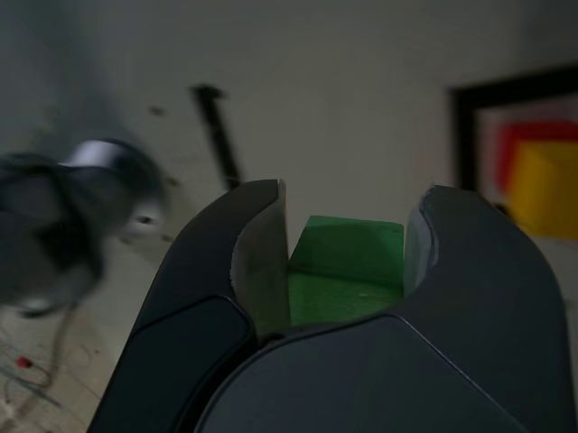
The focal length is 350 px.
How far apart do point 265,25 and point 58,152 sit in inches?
10.20

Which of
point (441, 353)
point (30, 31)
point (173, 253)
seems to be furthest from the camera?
point (30, 31)

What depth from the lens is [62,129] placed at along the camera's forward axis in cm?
34.8

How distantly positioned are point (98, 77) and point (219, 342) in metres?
0.324

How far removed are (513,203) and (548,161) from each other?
42mm

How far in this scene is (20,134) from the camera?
1.205ft

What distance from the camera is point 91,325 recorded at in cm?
49.8

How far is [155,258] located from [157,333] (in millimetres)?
350

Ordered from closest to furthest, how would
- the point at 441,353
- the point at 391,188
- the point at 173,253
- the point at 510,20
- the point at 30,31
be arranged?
the point at 441,353 → the point at 173,253 → the point at 510,20 → the point at 391,188 → the point at 30,31

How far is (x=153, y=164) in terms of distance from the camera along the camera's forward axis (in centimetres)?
33.5

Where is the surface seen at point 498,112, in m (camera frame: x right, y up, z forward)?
(0.141, 0.070, 0.232)

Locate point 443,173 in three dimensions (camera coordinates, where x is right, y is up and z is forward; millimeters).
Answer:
(117, 32, 261)

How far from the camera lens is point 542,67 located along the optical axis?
0.215 m

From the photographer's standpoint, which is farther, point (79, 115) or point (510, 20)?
point (79, 115)

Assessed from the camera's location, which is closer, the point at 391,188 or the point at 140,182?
the point at 391,188

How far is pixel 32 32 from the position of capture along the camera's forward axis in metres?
0.308

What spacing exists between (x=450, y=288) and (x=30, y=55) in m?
0.401

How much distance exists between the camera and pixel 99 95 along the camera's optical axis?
31.7 centimetres

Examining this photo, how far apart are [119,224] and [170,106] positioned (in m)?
0.119

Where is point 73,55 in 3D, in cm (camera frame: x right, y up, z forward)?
(-18.7, 14.2, 30.6)

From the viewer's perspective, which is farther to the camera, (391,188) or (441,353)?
(391,188)

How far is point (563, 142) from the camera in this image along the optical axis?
198 millimetres

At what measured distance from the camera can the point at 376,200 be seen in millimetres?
287
